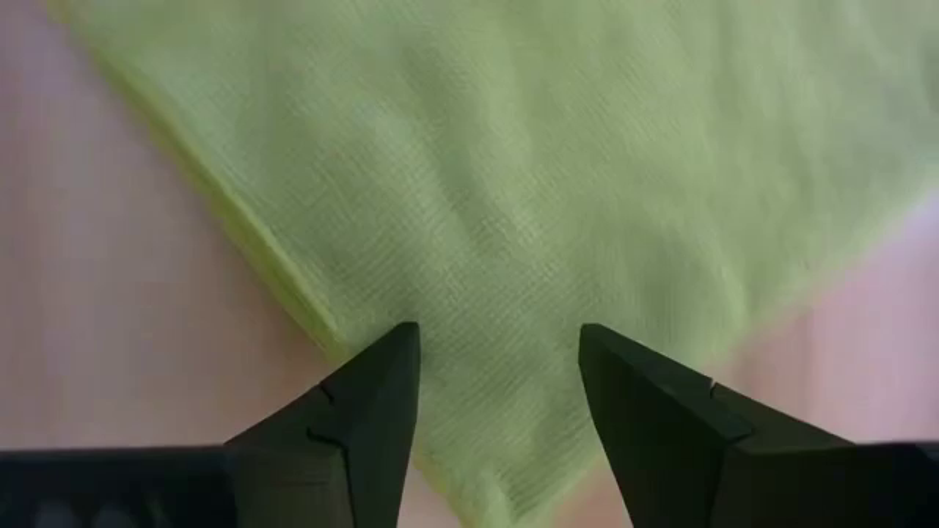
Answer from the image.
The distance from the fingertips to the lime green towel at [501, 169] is 0.043 m.
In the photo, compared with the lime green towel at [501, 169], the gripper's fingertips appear lower.
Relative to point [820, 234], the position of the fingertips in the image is lower.
